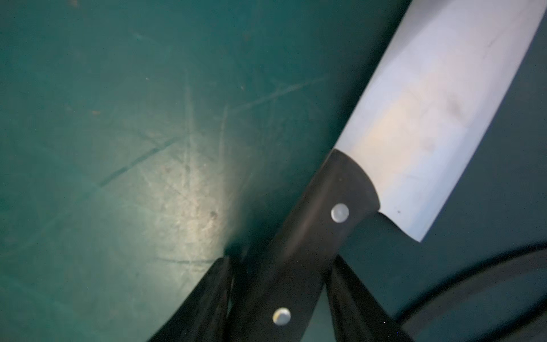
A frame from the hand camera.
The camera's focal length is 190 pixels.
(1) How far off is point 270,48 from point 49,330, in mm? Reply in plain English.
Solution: The real-world distance between point 49,330 and point 270,48 is approximately 167 mm.
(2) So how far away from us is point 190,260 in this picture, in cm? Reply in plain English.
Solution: Seen from the camera, point 190,260 lies at a depth of 9.5 cm.
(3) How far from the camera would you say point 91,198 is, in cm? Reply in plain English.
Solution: In this image, the depth of point 91,198 is roughly 9.0 cm.
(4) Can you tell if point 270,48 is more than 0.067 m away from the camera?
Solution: yes
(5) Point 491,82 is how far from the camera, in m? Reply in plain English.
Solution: Point 491,82 appears at a camera distance of 0.085 m.
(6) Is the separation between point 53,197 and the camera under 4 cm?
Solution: no
